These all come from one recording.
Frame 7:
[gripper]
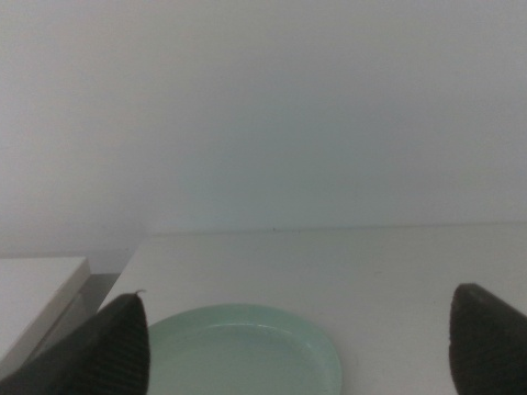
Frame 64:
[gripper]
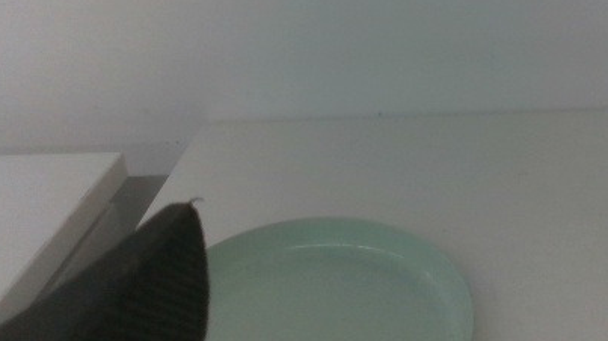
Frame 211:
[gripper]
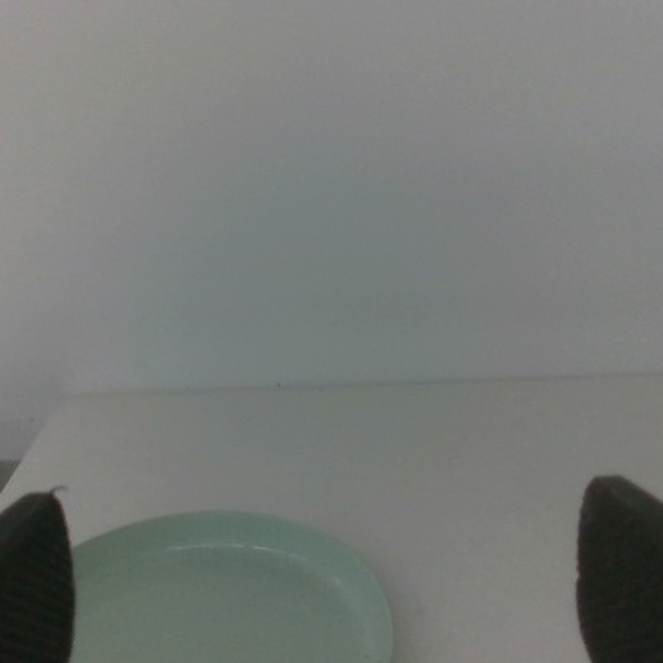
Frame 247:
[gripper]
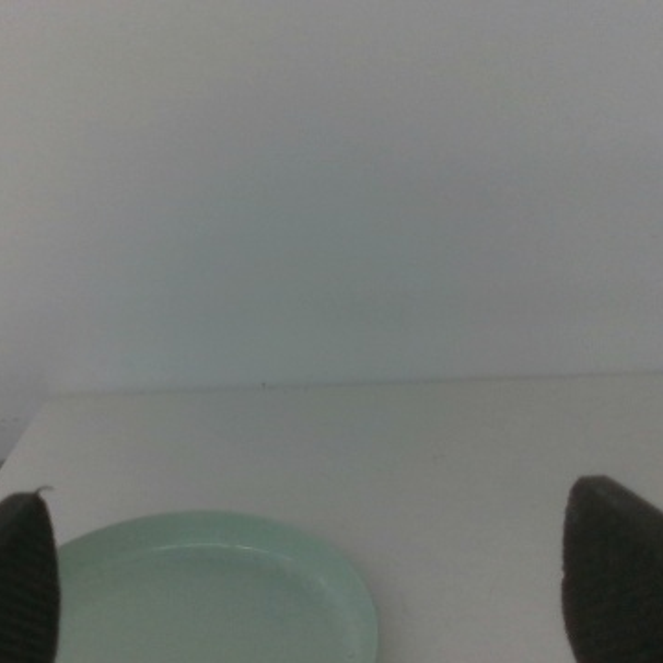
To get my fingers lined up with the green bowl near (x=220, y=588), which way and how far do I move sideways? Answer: Maybe 37 mm left.
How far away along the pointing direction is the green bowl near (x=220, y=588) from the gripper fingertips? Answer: Roughly 245 mm.
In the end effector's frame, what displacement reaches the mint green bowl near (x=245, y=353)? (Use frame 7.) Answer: The move is 36 mm left, 207 mm down and 242 mm forward.
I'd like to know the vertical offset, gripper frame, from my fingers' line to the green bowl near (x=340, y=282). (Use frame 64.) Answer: Go 207 mm down.
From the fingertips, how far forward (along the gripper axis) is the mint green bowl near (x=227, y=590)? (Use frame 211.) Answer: It's 245 mm.
